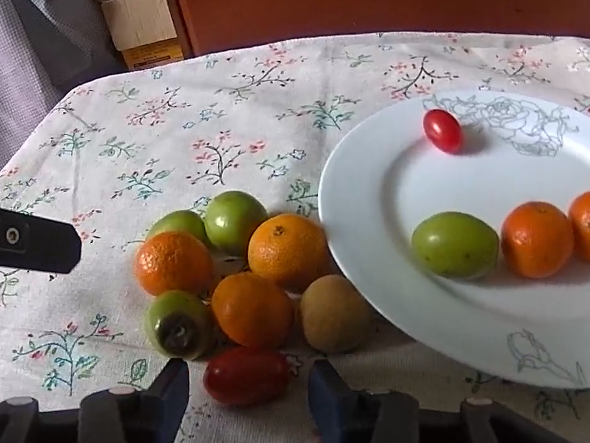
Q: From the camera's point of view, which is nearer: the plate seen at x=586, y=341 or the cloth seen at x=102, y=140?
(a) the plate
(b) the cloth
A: a
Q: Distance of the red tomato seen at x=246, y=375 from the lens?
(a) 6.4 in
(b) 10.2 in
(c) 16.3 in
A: a
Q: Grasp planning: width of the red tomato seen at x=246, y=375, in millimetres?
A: 22 mm
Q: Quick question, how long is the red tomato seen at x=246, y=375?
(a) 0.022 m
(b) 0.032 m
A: b
